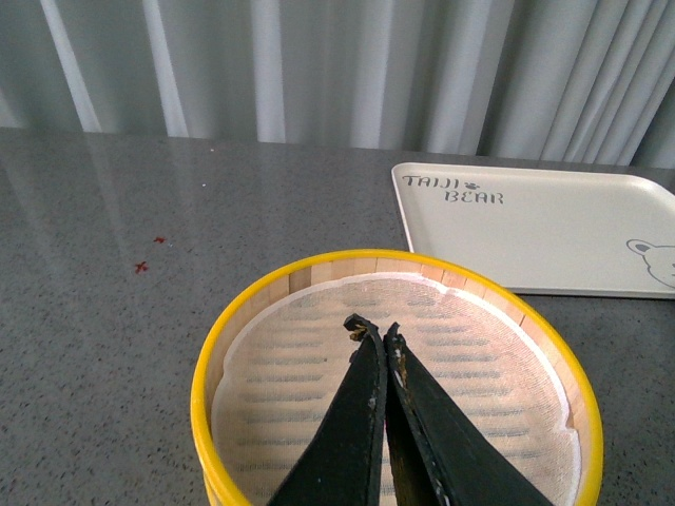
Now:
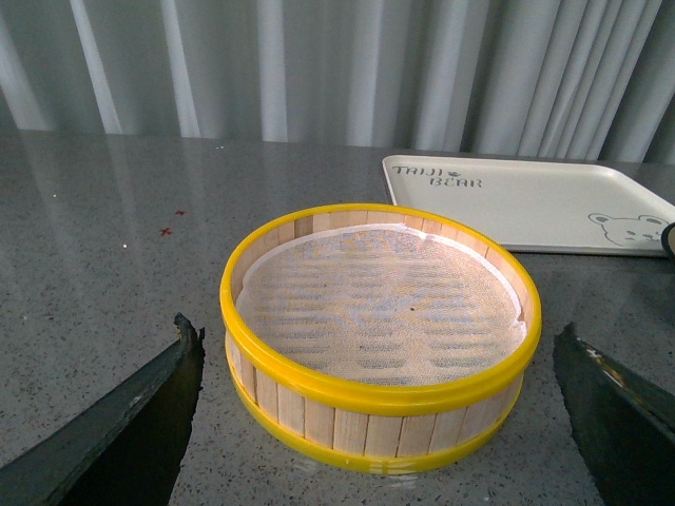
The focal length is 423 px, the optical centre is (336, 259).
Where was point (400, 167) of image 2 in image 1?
[411, 176]
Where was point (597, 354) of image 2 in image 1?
on the gripper
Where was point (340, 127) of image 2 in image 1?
[344, 126]
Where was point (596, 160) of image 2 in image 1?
[628, 166]
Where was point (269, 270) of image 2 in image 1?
[257, 340]
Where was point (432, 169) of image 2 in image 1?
[448, 179]
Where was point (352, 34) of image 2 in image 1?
[359, 22]
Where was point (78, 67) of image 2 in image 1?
[49, 57]
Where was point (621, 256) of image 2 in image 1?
[669, 300]
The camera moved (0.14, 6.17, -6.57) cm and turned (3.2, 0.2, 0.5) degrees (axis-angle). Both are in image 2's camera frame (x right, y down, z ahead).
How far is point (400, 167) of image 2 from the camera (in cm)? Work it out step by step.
In image 1: (411, 176)
Lens distortion: small
With the camera's turn undone = (411, 176) rotated by (-3.2, -0.2, -0.5) degrees = (408, 200)
Shift in y = 200 - 167 = 33 px
Pixels from centre = 200 - 259 = -59 px
Depth = (focal length * move down - pixels from centre * move ahead) / shift = (423 * 6.17 - (-59) * (-6.57)) / 33 = (2609.91 - 387.63) / 33 = 2222.28 / 33 = 67.3 cm
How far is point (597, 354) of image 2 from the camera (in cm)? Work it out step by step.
In image 1: it moves with the camera, so can't triangulate
Depth ~ 8.9 cm
